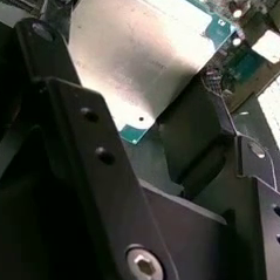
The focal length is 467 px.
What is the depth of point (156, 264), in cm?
7.1
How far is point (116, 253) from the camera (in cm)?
6.7
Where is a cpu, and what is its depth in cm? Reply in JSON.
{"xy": [149, 45], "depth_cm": 14.8}
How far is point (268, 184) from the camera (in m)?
0.116
